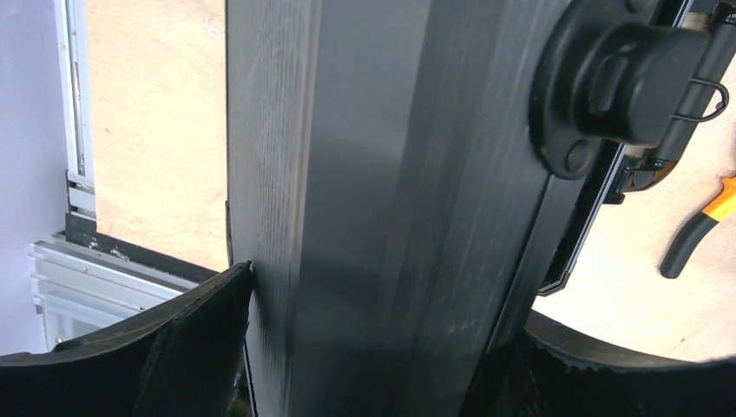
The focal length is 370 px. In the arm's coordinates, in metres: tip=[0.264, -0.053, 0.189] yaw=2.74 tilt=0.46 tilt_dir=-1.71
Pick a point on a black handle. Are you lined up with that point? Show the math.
Black handle: pixel (701, 223)
Where the gripper would land: (390, 158)
Offset right in the picture: about 0.246 m
Offset up in the picture: about -0.037 m
Picture right, in the arm's axes = (cos(yaw), sin(yaw)) = (cos(2.74), sin(2.74)) = (-0.920, 0.391)
Picture up, in the arm's axes = (-sin(yaw), cos(yaw)) = (-0.391, -0.920)
Move = offset right * picture right + offset up * picture up = 0.246 * (-0.920, 0.391) + (-0.037) * (-0.391, -0.920) = (-0.212, 0.130) m
Target = tip + move = (0.264, -0.053) + (-0.212, 0.130) = (0.052, 0.077) m
Length of the move = sqrt((-0.212)^2 + 0.130^2) = 0.249 m
Lined up (within 0.02 m)? 0.249 >= 0.02, so no
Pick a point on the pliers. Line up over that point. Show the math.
Pliers: pixel (675, 255)
Where the gripper would land: (390, 158)
Offset right in the picture: about 0.237 m
Offset up in the picture: about -0.068 m
Picture right, in the arm's axes = (cos(yaw), sin(yaw)) = (cos(2.74), sin(2.74)) = (-0.920, 0.391)
Picture up, in the arm's axes = (-sin(yaw), cos(yaw)) = (-0.391, -0.920)
Move = offset right * picture right + offset up * picture up = 0.237 * (-0.920, 0.391) + (-0.068) * (-0.391, -0.920) = (-0.191, 0.155) m
Target = tip + move = (0.264, -0.053) + (-0.191, 0.155) = (0.073, 0.102) m
Length of the move = sqrt((-0.191)^2 + 0.155^2) = 0.246 m
Lined up before the move (within 0.02 m)? 0.246 >= 0.02, so no
